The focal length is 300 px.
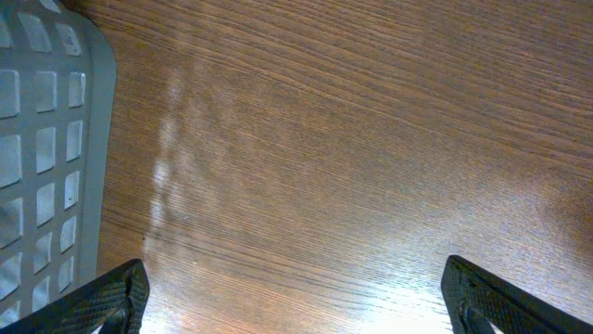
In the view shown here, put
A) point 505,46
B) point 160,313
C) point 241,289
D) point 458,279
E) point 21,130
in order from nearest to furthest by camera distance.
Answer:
point 458,279 → point 21,130 → point 505,46 → point 241,289 → point 160,313

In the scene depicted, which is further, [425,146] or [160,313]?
[160,313]

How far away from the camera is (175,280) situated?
0.933ft

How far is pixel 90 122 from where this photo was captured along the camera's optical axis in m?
0.22

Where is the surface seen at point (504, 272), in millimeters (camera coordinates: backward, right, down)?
(-240, 166, 84)

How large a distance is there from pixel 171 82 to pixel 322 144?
12.7 cm

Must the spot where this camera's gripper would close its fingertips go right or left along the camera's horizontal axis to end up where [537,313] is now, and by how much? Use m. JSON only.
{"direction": "right", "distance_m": 0.053}

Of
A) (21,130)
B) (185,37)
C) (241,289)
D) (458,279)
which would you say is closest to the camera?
(458,279)

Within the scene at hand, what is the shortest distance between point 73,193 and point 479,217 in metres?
0.30

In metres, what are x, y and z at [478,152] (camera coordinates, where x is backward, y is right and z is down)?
(-0.218, 0.131, -0.011)

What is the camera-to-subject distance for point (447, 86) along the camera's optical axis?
0.685 feet

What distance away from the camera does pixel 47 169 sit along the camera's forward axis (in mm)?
186

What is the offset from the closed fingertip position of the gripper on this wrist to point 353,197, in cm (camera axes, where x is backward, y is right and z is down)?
(-14.4, 4.4, -1.1)

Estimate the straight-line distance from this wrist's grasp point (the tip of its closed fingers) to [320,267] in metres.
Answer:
0.17

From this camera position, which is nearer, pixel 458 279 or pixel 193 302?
pixel 458 279

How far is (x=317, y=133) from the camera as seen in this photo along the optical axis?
229 mm

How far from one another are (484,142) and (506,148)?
0.65 inches

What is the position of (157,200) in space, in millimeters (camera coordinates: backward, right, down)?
(-263, -124, 29)

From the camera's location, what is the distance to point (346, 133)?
22.6 centimetres

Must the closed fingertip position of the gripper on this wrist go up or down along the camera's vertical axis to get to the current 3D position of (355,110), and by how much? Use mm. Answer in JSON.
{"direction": "up", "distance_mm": 76}

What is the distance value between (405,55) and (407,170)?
8.3cm

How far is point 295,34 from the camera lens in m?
0.21

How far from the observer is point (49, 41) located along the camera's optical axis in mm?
166

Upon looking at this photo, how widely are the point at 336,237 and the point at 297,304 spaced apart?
78 millimetres

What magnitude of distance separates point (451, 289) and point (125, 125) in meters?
0.26

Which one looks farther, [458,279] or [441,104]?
[441,104]

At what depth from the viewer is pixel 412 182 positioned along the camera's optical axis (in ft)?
0.76
